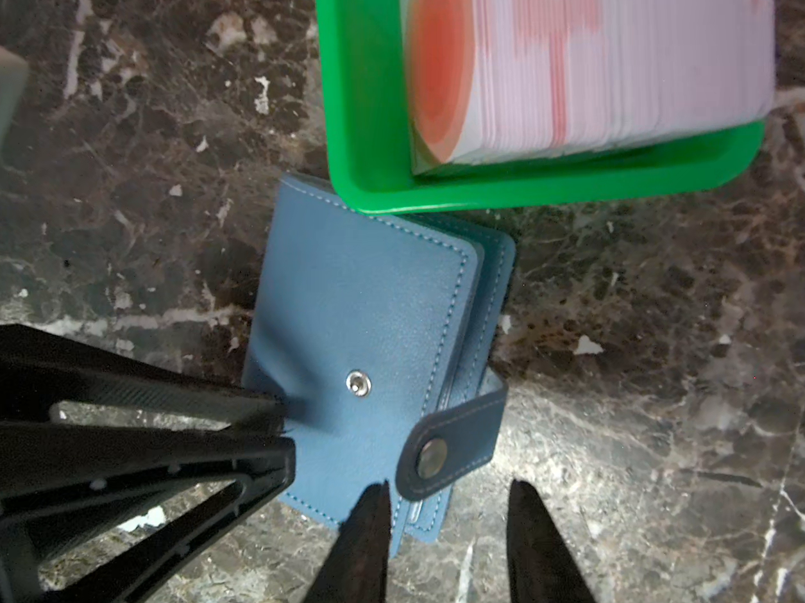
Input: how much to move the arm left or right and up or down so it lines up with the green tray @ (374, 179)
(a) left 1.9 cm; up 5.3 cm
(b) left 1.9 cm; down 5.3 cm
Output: (a)
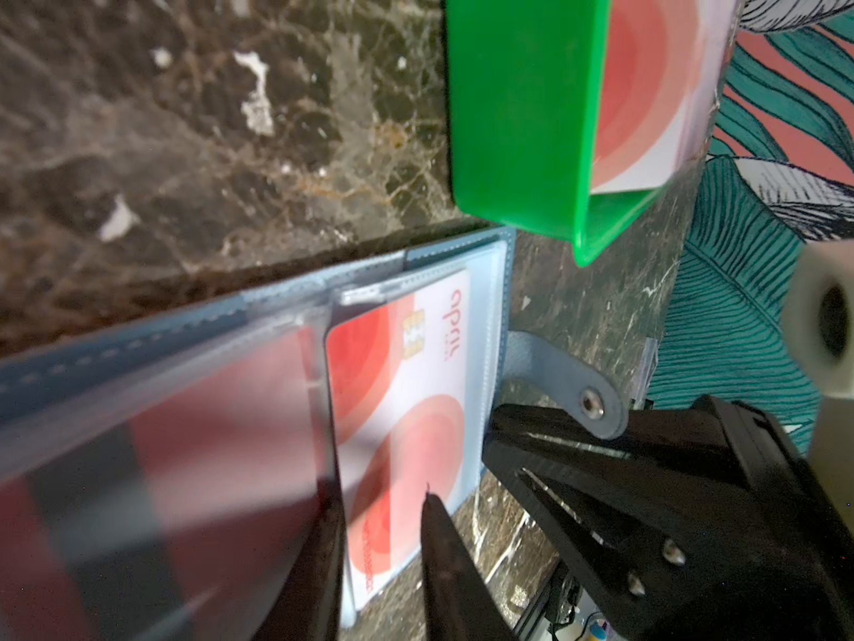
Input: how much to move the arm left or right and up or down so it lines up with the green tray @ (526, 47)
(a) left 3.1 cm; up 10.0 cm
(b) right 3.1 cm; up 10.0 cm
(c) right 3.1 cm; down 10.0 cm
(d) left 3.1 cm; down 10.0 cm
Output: (b)
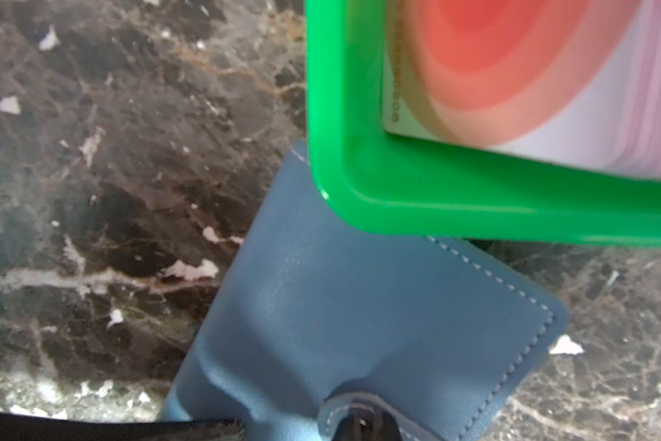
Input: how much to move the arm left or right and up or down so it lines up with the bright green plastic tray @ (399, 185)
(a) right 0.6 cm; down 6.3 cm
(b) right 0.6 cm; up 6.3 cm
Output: (b)
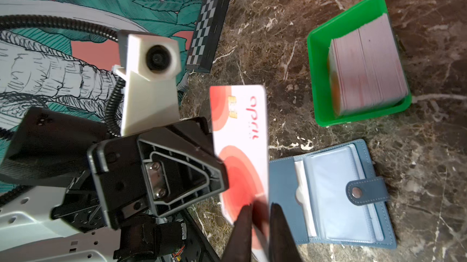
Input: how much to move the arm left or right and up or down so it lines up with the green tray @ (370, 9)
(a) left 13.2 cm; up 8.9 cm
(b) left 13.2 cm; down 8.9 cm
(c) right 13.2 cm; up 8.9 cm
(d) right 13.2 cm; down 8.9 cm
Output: (c)
